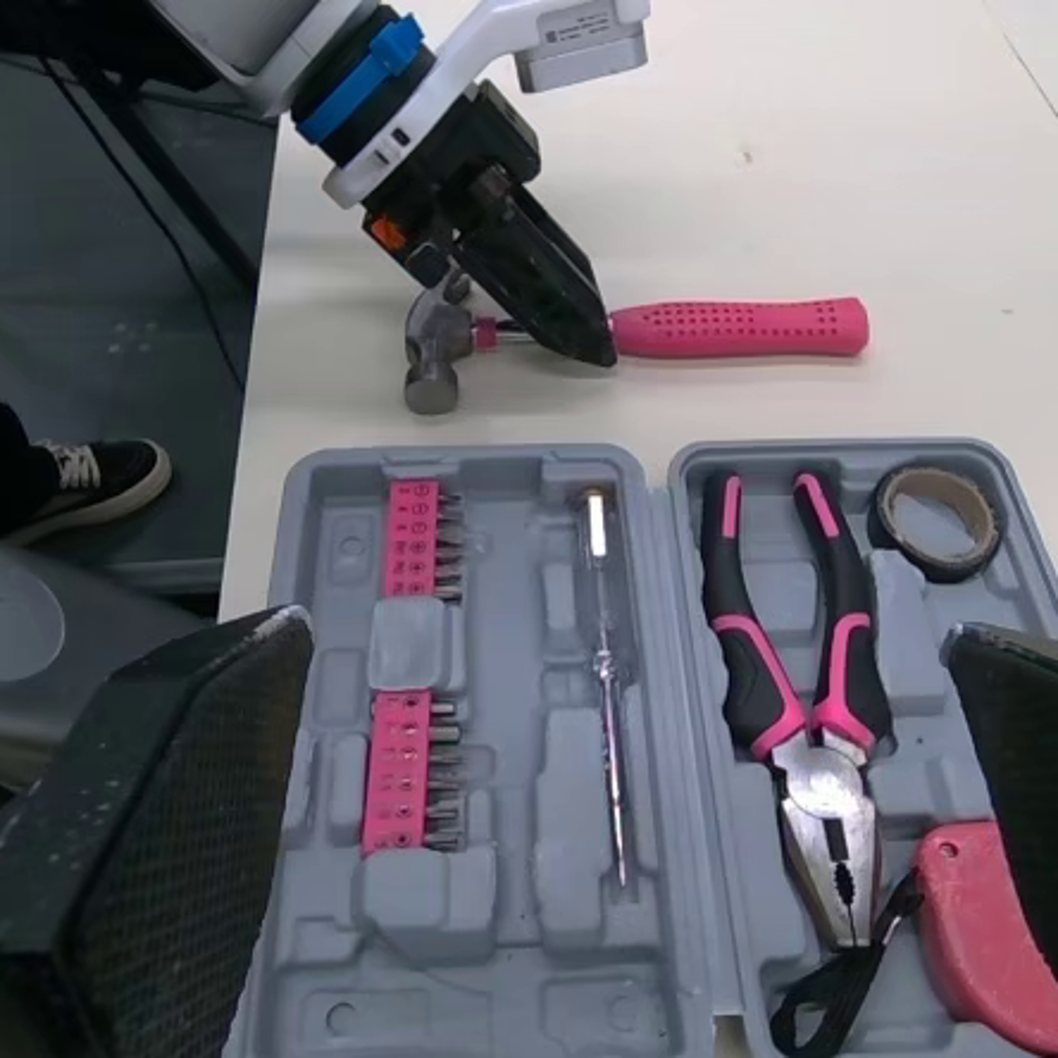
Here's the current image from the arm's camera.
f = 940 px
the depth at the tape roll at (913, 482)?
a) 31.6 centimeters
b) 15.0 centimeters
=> a)
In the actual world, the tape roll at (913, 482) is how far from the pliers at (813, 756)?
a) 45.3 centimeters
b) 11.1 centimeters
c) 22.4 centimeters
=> b)
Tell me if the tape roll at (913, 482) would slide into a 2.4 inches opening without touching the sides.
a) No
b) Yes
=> b)
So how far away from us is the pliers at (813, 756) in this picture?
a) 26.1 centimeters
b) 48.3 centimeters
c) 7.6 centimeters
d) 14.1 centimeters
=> a)
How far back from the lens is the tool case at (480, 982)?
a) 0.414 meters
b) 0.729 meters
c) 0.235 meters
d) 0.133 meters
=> c)
